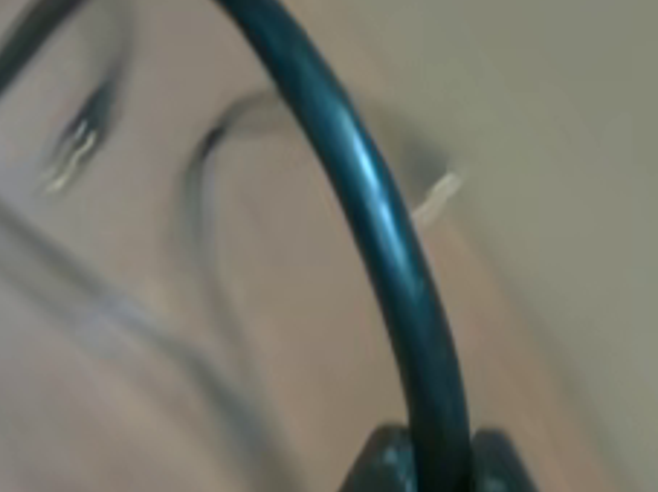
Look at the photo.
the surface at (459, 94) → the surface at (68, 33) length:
0.19 m.
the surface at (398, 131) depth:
0.48 m.
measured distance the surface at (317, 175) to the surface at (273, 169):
0.03 m.
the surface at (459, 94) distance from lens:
0.44 m.
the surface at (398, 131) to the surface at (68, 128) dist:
0.16 m.
